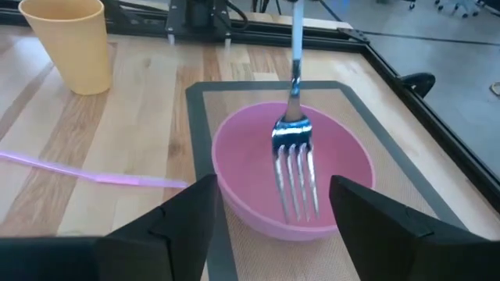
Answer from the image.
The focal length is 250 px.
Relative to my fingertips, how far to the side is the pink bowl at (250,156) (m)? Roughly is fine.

Left by 0.01 m.

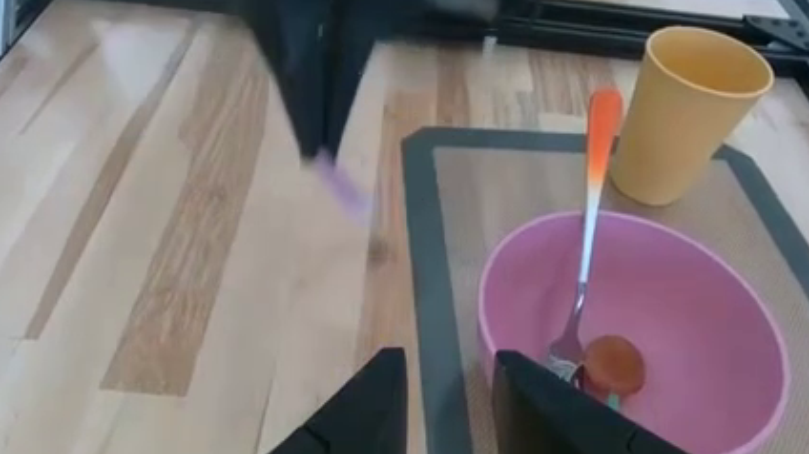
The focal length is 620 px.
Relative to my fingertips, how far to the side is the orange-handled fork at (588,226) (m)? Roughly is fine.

Right by 0.10 m.

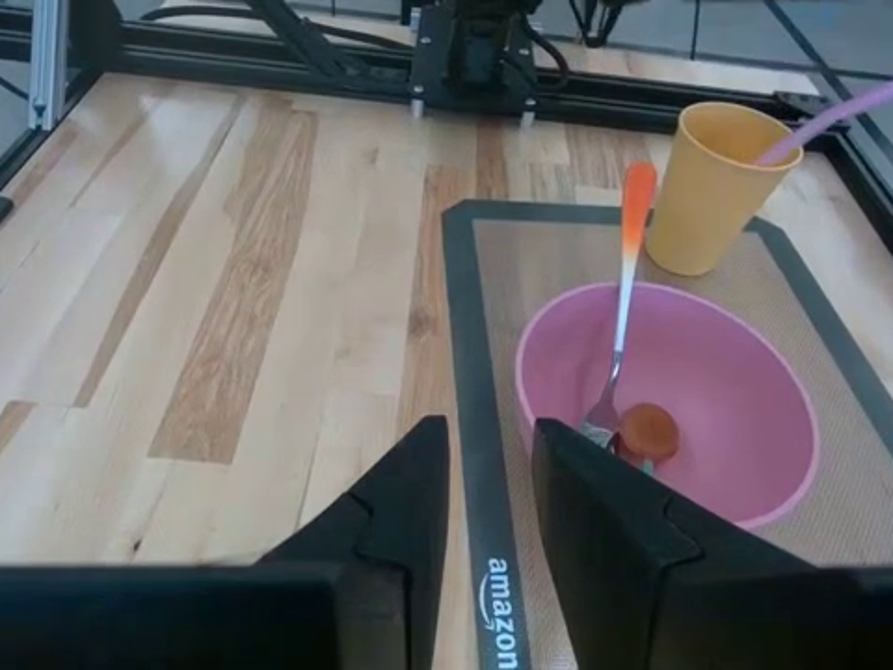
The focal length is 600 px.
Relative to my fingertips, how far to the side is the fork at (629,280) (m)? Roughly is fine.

Right by 0.10 m.

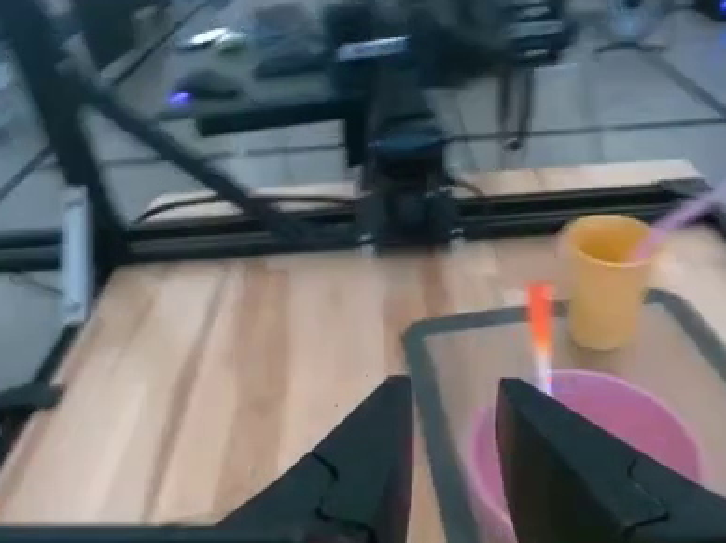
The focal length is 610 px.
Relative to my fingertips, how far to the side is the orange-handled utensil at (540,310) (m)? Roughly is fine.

Right by 0.09 m.

